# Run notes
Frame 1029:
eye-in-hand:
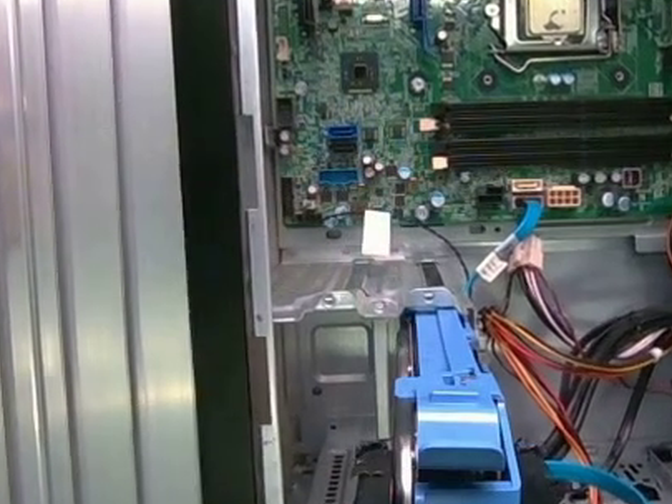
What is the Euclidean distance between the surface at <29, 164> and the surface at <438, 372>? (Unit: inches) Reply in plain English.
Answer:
The distance is about 13.2 in.
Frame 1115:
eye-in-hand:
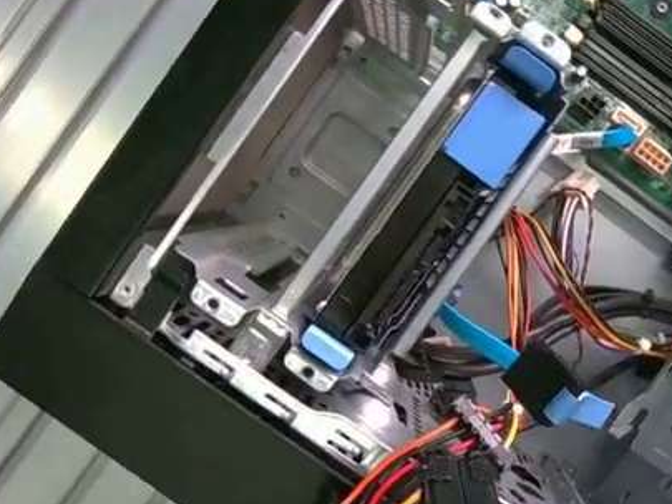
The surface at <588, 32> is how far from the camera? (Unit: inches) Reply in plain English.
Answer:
Its depth is about 12.8 in.
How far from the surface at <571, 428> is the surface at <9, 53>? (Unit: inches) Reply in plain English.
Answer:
My estimate is 15.0 in.
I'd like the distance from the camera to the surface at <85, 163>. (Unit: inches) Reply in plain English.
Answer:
About 15.1 in.
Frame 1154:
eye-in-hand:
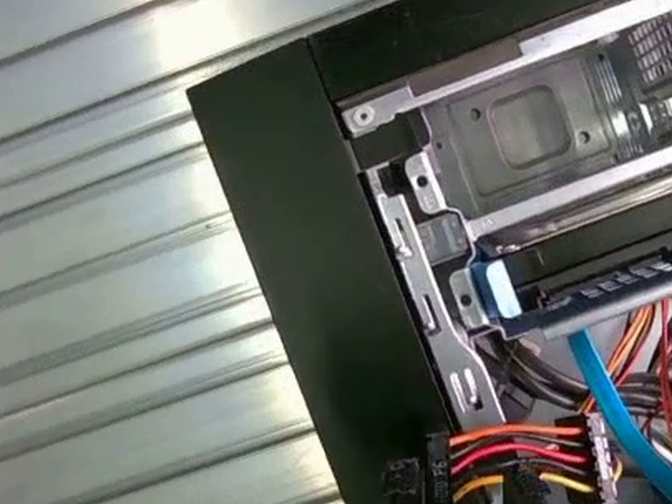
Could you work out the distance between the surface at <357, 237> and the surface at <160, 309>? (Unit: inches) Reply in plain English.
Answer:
Straight line: 8.9 in.
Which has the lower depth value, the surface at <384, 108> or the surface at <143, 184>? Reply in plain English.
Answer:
The surface at <384, 108>.
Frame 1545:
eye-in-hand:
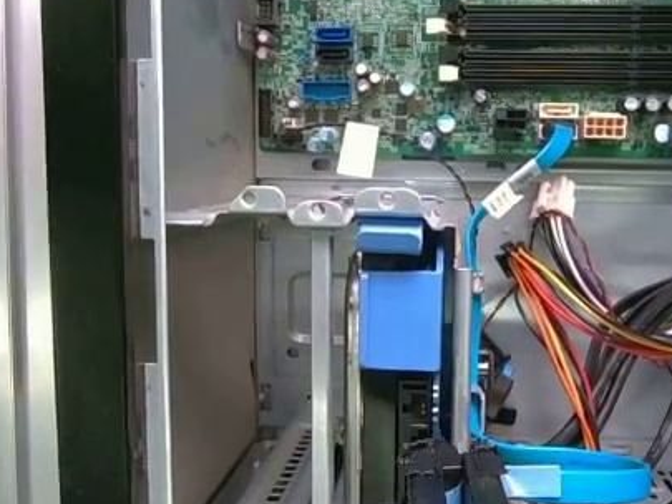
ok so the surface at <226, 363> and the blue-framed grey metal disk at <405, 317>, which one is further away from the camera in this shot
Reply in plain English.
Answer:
Farther: the surface at <226, 363>
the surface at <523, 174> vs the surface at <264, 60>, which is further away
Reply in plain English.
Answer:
It's the surface at <264, 60>.
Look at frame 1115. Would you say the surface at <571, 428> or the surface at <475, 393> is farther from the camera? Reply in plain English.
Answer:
The surface at <571, 428> is deeper.
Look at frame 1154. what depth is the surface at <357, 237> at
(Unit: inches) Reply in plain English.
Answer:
It's roughly 7.1 in from the lens.
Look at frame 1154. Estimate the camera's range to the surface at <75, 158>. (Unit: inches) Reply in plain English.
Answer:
Depth: 14.9 in.
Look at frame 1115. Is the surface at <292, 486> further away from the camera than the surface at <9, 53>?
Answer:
Nope.
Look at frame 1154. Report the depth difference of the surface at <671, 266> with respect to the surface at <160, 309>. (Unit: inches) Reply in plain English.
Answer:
Estimated -7.4 in.
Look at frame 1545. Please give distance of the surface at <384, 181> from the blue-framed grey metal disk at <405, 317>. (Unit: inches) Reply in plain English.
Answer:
I get 6.1 in.
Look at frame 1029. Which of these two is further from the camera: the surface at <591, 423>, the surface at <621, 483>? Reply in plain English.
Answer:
Farther: the surface at <591, 423>
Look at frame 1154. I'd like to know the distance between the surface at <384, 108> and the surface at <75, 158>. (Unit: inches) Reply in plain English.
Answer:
My estimate is 9.9 in.
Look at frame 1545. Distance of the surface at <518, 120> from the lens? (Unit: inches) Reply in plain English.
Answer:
Around 11.4 in.
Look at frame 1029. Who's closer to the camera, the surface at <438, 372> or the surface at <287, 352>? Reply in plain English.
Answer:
That would be the surface at <438, 372>.
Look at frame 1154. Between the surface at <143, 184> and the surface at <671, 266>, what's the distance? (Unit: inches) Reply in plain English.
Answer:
About 11.0 in apart.
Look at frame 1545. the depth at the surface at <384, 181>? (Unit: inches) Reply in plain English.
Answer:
About 12.7 in from the camera.
